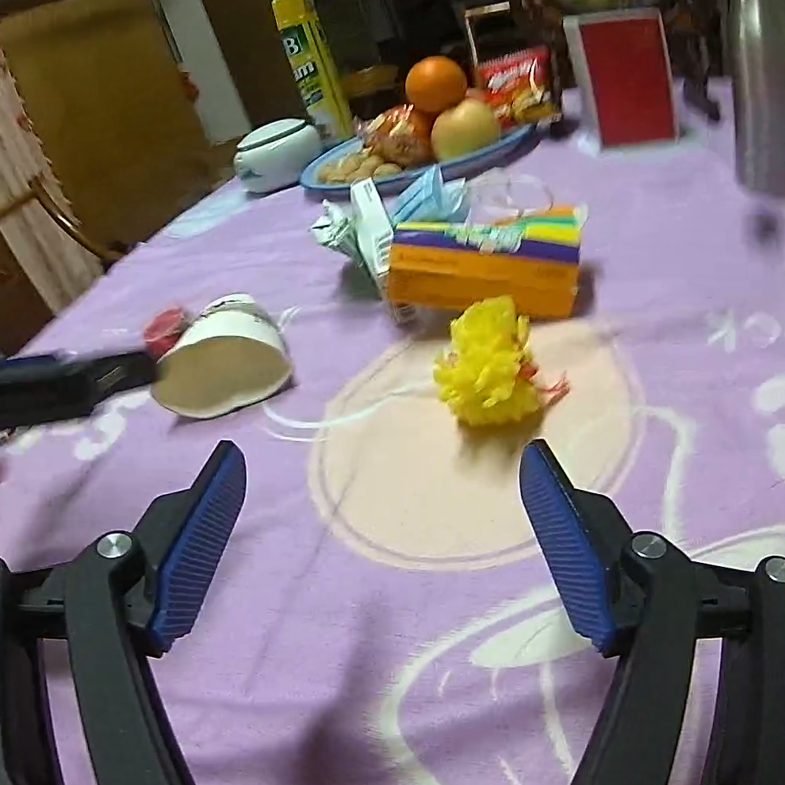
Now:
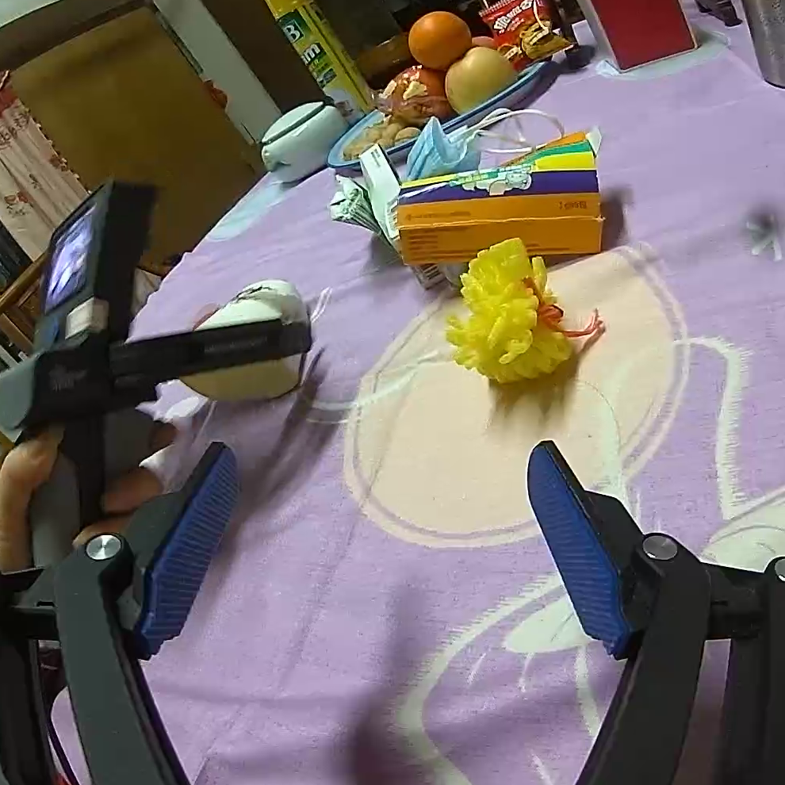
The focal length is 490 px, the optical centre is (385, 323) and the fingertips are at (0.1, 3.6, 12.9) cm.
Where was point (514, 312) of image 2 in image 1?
[501, 362]
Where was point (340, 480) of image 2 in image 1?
[306, 495]
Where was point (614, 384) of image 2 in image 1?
[576, 439]
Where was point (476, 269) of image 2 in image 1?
[469, 318]
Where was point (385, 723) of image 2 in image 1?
[361, 728]
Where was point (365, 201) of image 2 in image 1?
[352, 232]
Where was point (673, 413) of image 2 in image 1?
[627, 470]
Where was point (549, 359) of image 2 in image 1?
[520, 409]
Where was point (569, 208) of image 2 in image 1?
[549, 274]
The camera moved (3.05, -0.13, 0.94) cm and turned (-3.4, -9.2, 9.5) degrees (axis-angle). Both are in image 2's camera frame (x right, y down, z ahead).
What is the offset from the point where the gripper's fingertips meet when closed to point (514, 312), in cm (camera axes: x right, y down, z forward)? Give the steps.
In image 1: (501, 362)
Lens distortion: small
With the camera's turn undone = (501, 362) rotated by (3.4, 9.2, -9.5) degrees = (590, 307)
Disparity in x = 590 - 514 = 76 px
Pixels from centre = 590 - 385 = 205 px
Depth = (focal length * move right - pixels from centre * move ahead) / disparity = (490 * 3.05 - 205 * 0.94) / 76 = (1494.5 - 192.7) / 76 = 1301.8 / 76 = 17.1 cm
Right of the camera = (x - centre x) * depth / focal length = (514 - 385) * 17.1 / 490 = 4.5 cm
Down from the camera = (y - centre y) * depth / focal length = (312 - 323) * 17.1 / 490 = -0.4 cm
Offset = (right, down, depth) - fingertips = (4.5, -0.4, 17.1) - (0.1, 3.6, 12.9) = (4.4, -4.0, 4.2) cm
If I closed now, would that point be between the fingertips? no
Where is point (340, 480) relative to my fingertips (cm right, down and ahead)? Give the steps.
In image 1: (306, 495)
Lens distortion: small
With the camera's turn undone = (306, 495) rotated by (3.4, 9.2, -9.5) degrees = (412, 466)
Disparity in x = 412 - 340 = 72 px
Pixels from centre = 412 - 385 = 27 px
Depth = (focal length * move right - pixels from centre * move ahead) / disparity = (490 * 3.05 - 27 * 0.94) / 72 = (1494.5 - 25.38) / 72 = 1469.12 / 72 = 20.4 cm
Right of the camera: about -1.9 cm
Down from the camera: about 6.7 cm
Offset = (right, down, depth) - fingertips = (-1.9, 6.7, 20.4) - (0.1, 3.6, 12.9) = (-2.0, 3.1, 7.5) cm
If I closed now, would that point be between the fingertips? no
